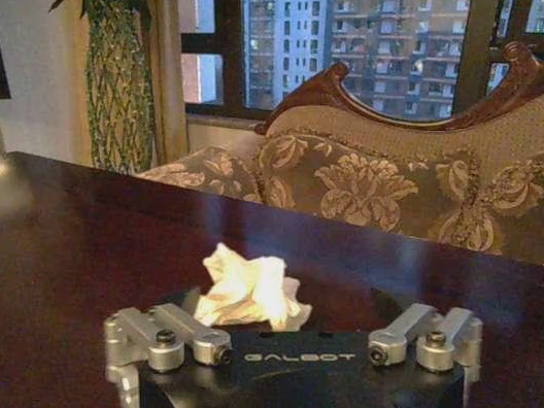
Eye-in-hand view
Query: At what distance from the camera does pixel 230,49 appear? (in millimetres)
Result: That's 2426 mm.
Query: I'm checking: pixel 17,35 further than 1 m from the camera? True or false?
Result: True
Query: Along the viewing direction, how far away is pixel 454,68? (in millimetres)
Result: 1955 mm from the camera.
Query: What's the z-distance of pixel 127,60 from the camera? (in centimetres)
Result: It's roughly 171.7 cm from the lens.
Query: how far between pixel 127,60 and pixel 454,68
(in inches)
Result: I'd say 60.0 in.
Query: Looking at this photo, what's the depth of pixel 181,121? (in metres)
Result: Roughly 2.527 m from the viewpoint.
